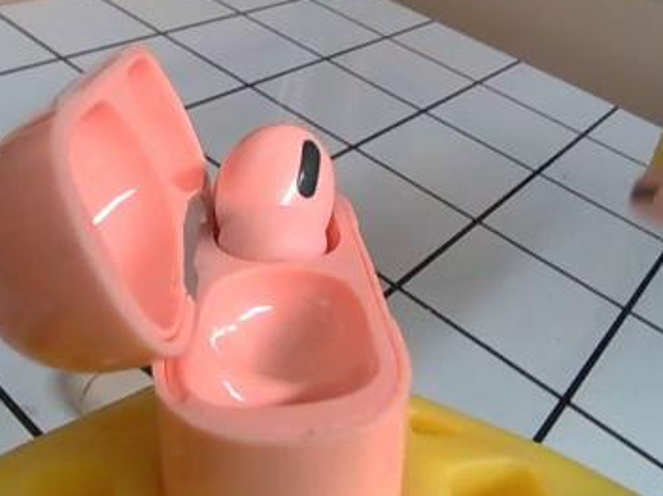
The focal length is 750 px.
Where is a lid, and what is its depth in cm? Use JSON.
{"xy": [68, 223], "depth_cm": 5.1}
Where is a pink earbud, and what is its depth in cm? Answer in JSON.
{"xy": [274, 185], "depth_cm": 8.6}
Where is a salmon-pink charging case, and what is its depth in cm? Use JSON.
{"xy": [284, 368], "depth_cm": 6.8}
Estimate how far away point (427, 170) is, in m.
0.521
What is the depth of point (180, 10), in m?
0.671
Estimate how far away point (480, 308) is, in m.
0.409
